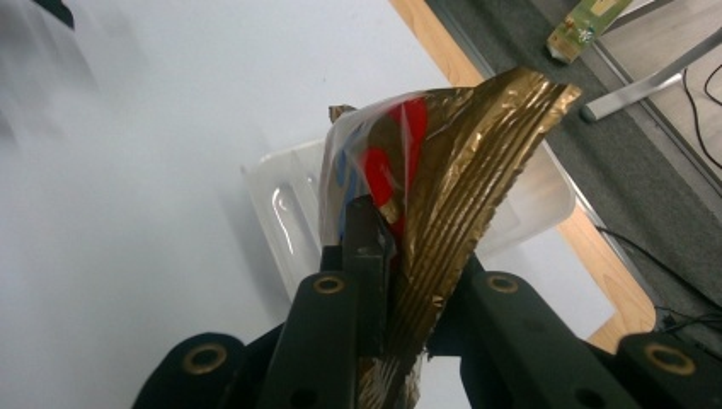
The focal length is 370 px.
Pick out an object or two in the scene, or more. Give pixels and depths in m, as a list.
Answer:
- crinkled packet [443, 186]: 0.072 m

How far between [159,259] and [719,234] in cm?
165.7

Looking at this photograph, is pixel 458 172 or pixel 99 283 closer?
pixel 458 172

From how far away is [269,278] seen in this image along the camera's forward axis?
31.9 centimetres

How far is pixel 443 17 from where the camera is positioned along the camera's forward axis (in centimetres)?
132.0

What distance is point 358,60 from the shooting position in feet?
1.342

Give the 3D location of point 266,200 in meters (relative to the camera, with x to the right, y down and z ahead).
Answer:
(-0.086, -0.003, 0.340)

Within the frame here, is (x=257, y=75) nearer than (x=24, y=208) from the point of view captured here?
No

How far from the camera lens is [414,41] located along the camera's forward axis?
1.411 feet

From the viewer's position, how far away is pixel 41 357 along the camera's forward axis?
27.3 cm

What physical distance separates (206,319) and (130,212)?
115mm

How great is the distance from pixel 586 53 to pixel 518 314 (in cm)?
166.7

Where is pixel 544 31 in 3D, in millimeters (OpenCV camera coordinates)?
(692, -650, 1386)

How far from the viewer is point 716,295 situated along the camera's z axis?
3.788 feet

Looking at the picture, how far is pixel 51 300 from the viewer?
0.286m

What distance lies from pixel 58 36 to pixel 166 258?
24.9 centimetres

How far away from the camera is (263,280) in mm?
317
